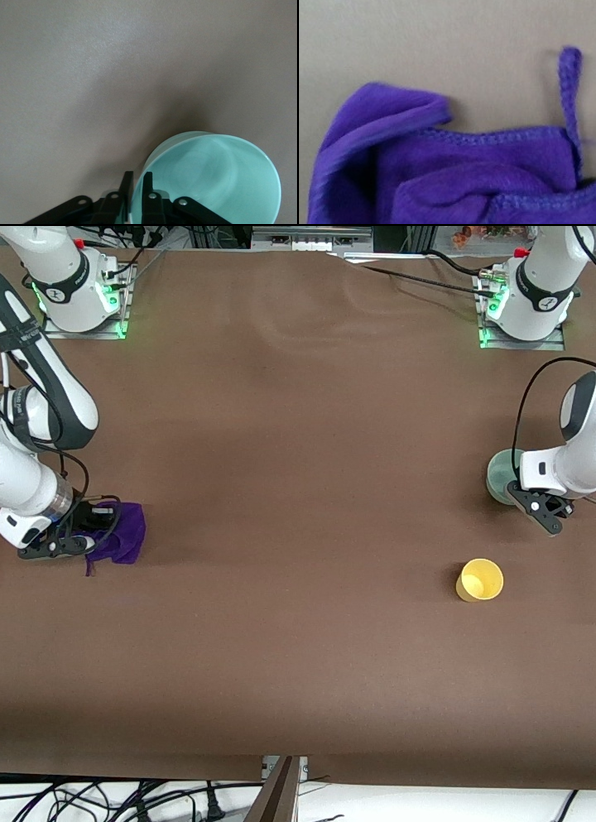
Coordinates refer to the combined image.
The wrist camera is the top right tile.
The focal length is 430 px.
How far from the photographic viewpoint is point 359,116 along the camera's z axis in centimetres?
17.3

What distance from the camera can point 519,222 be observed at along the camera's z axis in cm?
15.2

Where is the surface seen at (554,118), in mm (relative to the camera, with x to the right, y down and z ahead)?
(45, 3, 178)

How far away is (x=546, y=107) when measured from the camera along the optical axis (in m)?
0.178

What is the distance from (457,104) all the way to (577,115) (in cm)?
5.1

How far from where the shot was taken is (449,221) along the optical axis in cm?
14.6

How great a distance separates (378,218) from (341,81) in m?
0.068

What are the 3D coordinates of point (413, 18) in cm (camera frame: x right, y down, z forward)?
(-1.4, -4.0, 18.6)

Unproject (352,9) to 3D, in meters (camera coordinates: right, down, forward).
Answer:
(-0.041, -0.044, 0.191)

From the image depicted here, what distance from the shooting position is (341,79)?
0.196m

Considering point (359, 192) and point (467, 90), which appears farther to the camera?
point (467, 90)

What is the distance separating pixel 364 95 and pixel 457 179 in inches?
2.16

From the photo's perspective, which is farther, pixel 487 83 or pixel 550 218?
pixel 487 83

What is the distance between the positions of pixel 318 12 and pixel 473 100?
0.078 meters

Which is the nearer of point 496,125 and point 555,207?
point 555,207

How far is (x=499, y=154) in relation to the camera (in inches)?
6.58

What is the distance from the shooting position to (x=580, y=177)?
17.5cm

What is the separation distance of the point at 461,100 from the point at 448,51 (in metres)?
0.022

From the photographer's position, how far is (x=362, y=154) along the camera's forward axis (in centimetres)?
16.7

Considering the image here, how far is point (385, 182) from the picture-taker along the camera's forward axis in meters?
0.165

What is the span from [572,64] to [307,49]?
4.56 inches
